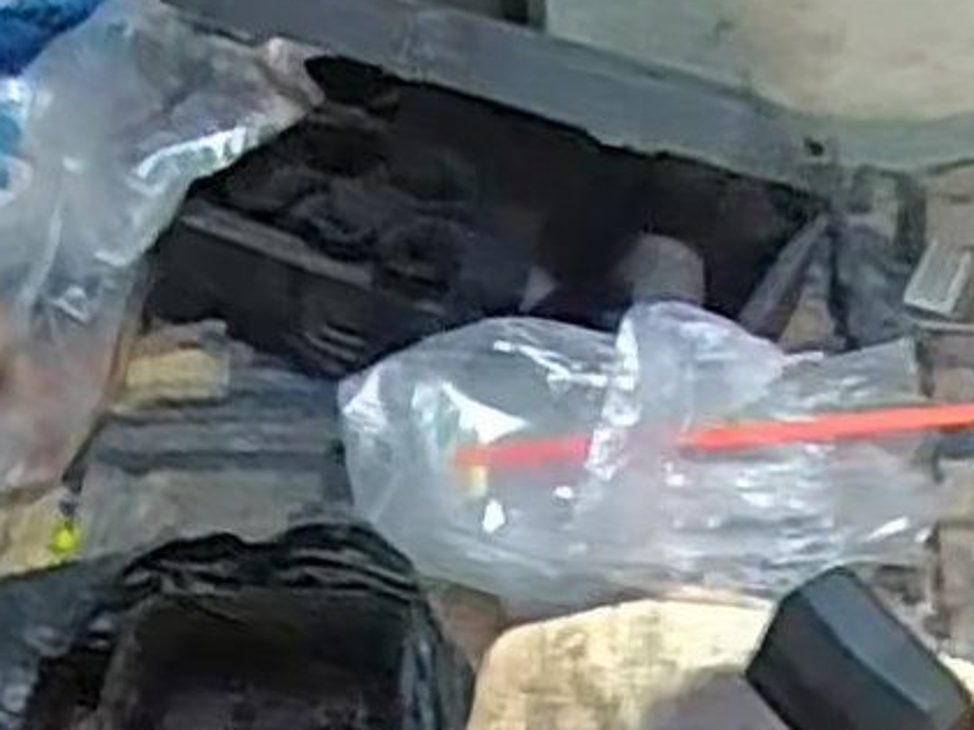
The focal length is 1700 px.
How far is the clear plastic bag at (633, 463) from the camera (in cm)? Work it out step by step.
Edge pixels: (346, 475), (926, 440)
Real size ≈ 22.7 cm
Size in pixels = √((926 − 346)² + (475 − 440)²) = 581 px
Depth = focal length × real size ÷ size in pixels = 1700 × 22.7 ÷ 581 = 66.4 cm
